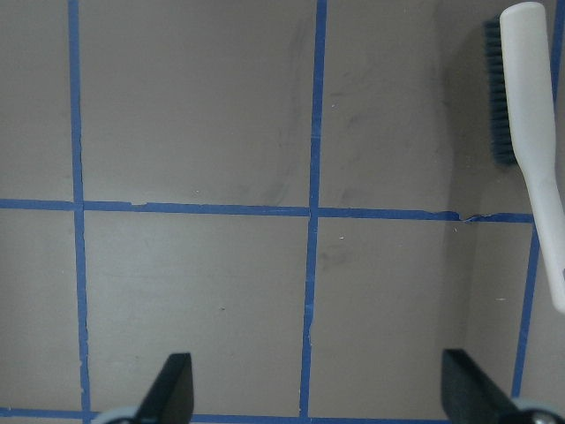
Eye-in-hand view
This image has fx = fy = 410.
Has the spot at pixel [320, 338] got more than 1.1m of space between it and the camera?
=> No.
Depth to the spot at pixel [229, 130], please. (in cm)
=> 41.6cm.
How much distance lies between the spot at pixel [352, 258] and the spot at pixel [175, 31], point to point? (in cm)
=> 29.2cm.
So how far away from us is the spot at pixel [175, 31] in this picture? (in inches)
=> 15.8in.
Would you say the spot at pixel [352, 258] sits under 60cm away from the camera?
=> Yes.
